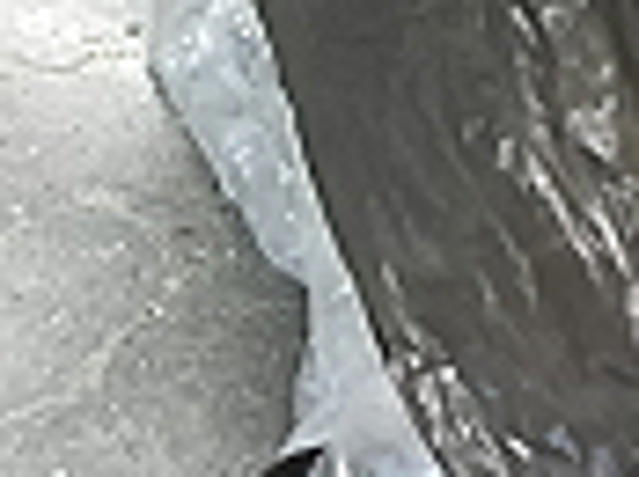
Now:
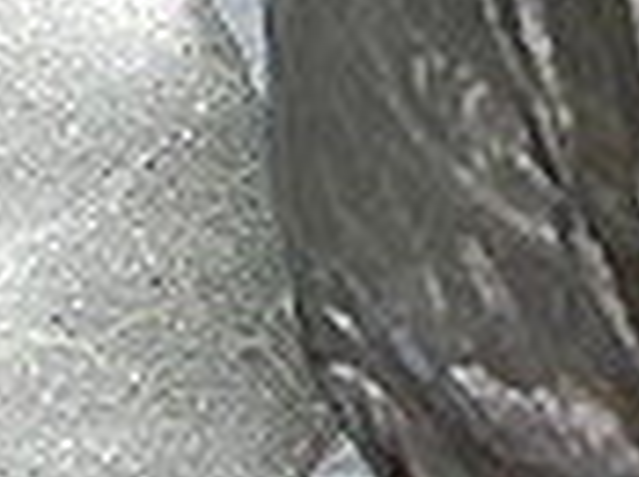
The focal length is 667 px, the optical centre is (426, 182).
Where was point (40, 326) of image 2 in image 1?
out of view
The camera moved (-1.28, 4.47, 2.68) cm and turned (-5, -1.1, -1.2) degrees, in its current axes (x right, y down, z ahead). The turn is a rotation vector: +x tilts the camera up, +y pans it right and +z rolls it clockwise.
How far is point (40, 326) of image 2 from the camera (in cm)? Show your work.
In image 1: out of view, so can't triangulate
Depth by eye ≈ 25.1 cm
